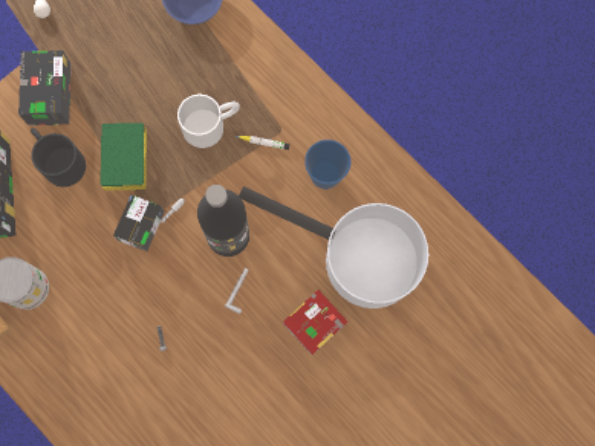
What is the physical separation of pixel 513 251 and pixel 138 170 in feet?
4.152

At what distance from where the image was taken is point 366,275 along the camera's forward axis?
152.0cm

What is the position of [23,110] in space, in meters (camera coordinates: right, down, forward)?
(-0.479, -0.197, 1.512)

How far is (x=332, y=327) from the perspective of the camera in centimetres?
147.7

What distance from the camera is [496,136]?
2.478 m

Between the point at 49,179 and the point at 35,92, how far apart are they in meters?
0.157

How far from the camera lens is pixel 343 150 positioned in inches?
58.86

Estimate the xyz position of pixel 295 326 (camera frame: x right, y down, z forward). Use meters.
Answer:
(-0.002, 0.176, 1.477)

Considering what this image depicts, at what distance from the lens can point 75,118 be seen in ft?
5.169

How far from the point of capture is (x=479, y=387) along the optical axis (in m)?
1.487

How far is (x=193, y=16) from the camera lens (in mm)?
1618

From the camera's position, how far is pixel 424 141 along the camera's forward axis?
8.105 feet

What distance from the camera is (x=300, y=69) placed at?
5.264 ft

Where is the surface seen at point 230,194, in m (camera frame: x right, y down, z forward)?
(-0.104, -0.044, 1.332)
